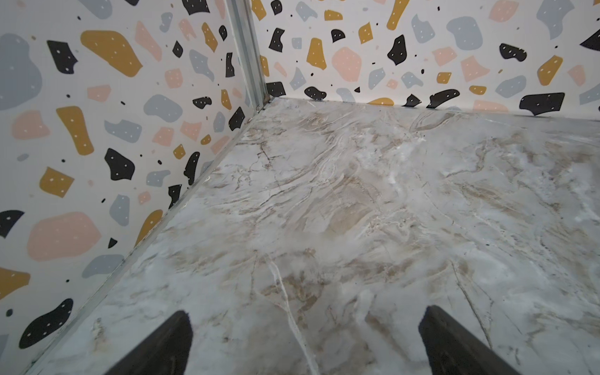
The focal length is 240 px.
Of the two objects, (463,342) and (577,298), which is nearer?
(463,342)

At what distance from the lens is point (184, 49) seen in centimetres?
35.8

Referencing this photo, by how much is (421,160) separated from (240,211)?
24.7 centimetres

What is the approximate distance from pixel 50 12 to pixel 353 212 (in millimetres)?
346

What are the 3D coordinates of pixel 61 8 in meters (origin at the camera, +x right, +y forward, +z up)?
(-0.226, 0.230, 0.160)

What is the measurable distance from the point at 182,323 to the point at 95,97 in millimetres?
290

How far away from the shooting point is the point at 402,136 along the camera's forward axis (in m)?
0.359

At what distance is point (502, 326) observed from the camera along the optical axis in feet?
0.600

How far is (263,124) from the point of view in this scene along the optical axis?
430 millimetres

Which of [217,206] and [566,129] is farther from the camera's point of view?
[566,129]

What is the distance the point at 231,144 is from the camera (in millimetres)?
399

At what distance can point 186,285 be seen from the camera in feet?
0.777

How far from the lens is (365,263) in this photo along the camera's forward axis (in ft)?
0.757

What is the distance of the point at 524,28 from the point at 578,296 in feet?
1.137

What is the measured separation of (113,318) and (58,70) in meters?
0.228

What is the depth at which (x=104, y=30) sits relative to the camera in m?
0.264

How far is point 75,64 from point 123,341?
10.07 inches

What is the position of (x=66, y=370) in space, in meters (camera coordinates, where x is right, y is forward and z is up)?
(-0.188, 0.199, -0.138)

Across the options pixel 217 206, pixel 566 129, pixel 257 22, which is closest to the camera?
pixel 217 206

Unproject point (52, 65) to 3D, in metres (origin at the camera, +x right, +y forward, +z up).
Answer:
(-0.235, 0.232, 0.110)

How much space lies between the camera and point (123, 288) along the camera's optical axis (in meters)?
0.244

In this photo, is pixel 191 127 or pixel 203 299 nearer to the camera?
pixel 203 299

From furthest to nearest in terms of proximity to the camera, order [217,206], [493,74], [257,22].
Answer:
[257,22], [493,74], [217,206]
